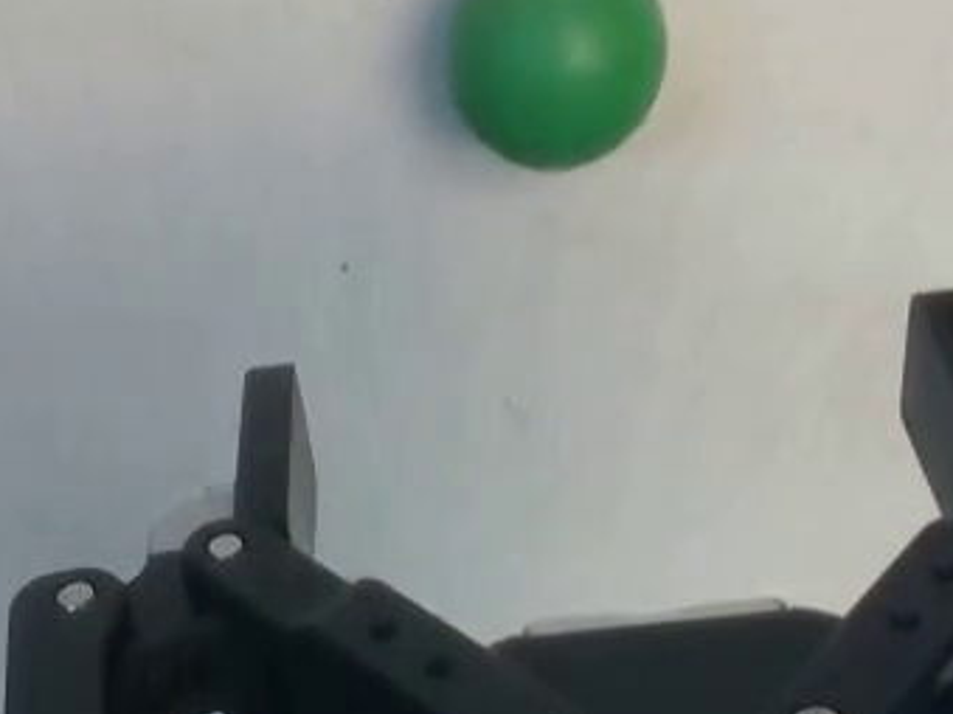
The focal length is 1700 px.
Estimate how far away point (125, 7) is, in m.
0.354
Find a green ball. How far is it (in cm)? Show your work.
Position in the image: (555, 49)
Endpoints: (442, 47), (664, 47)
Apparent span = 664 - 442 = 222 px
Real span ≈ 4.3 cm
Depth = focal length * real span / apparent span = 1700 * 4.3 / 222 = 32.9 cm
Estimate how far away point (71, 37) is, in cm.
35.8
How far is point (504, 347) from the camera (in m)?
0.402
